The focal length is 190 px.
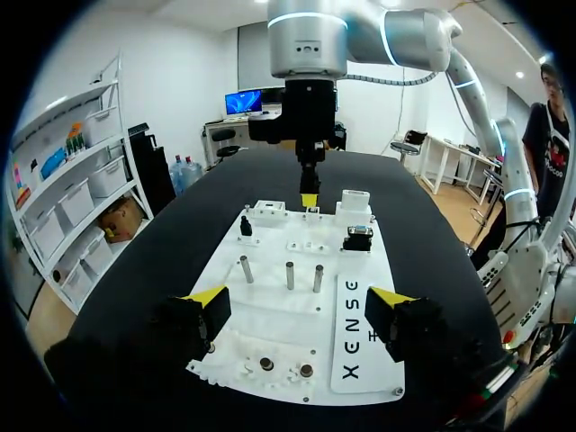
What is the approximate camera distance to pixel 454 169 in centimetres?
211.3

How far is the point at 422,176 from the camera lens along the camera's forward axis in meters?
2.25

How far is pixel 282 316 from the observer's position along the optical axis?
183 millimetres

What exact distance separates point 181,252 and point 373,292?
0.29 m

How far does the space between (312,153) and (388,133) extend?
2824 mm

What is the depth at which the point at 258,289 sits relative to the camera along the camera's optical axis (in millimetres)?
208

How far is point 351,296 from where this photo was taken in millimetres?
201

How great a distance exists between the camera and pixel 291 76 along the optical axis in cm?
17.3

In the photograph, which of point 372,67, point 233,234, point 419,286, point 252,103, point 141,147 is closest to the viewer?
point 419,286

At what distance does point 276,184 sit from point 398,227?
30.2 centimetres

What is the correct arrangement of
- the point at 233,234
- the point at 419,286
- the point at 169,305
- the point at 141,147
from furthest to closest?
1. the point at 141,147
2. the point at 233,234
3. the point at 419,286
4. the point at 169,305

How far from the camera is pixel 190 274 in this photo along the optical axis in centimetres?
23.3

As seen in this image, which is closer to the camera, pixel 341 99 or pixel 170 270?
pixel 170 270

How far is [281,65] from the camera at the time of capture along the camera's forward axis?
0.517 feet

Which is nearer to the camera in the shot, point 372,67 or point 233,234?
point 233,234

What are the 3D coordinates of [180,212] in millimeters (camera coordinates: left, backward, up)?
(262, -370, 16)

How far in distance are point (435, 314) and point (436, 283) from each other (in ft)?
0.70

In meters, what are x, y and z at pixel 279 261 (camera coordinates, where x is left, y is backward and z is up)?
(0.023, -0.252, -0.056)

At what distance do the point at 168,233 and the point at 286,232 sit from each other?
0.764 feet

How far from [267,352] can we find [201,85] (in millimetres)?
2965

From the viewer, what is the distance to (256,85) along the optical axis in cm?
253.7

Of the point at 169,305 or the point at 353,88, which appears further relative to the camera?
the point at 353,88

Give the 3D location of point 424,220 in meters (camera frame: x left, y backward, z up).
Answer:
(-0.270, -0.337, -0.002)
